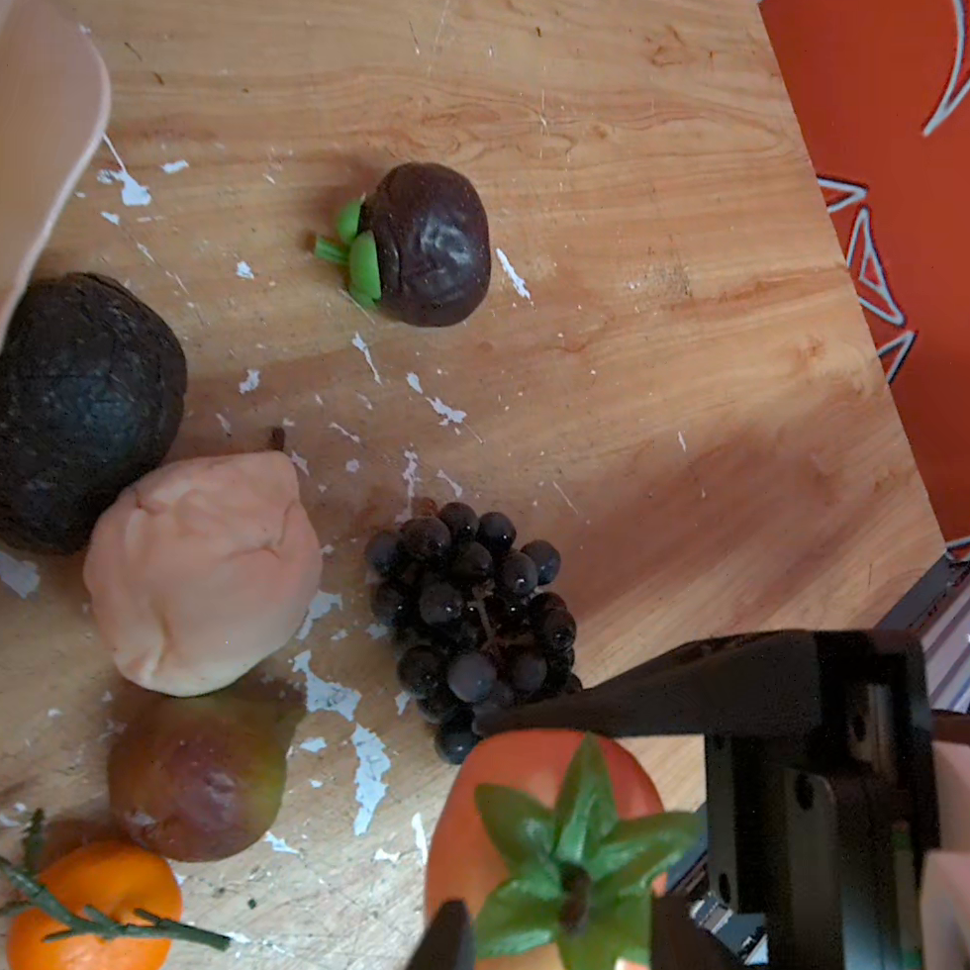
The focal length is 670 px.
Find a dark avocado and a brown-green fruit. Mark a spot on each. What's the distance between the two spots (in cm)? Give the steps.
Dark avocado: pixel (65, 410), depth: about 18.6 cm
Brown-green fruit: pixel (197, 775), depth: about 19.1 cm
Difference in the image plane: about 10.3 cm
Depth difference = 19.1 - 18.6 = 0.5 cm
Distance = sqrt(difference in the image plane^2 + depth difference^2) = sqrt(10.3^2 + 0.5^2) = 10.3 cm
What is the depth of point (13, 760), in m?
0.21
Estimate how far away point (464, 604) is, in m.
0.27
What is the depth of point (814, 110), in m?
0.64
